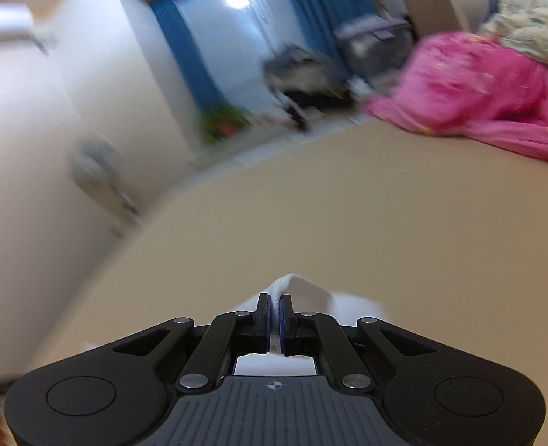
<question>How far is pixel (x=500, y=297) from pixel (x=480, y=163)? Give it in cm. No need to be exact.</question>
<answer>roughly 44 cm</answer>
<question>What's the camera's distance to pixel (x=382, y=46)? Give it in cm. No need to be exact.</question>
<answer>roughly 168 cm</answer>
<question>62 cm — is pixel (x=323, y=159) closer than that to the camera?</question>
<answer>no</answer>
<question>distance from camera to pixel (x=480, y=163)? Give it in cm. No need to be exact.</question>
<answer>roughly 54 cm</answer>
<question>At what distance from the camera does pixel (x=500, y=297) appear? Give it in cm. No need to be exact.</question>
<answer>roughly 25 cm</answer>
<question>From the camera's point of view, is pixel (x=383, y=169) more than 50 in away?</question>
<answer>no</answer>
